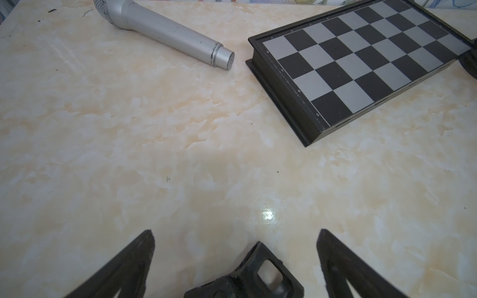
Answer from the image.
To remove the part of the checkered board near 345,59 from the shot by discarding one half, left or right, which half goes?
right

If the wrist camera were remounted upside down, on which side of the gripper would the silver microphone show up in its photos, left or right?
right

